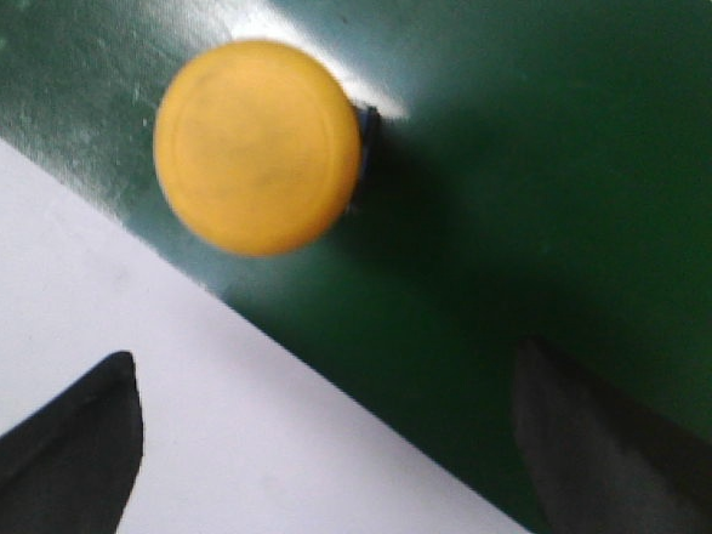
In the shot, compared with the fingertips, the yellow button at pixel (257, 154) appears higher.
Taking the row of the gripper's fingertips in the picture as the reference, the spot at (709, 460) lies below it.
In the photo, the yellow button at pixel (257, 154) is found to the left of the gripper.
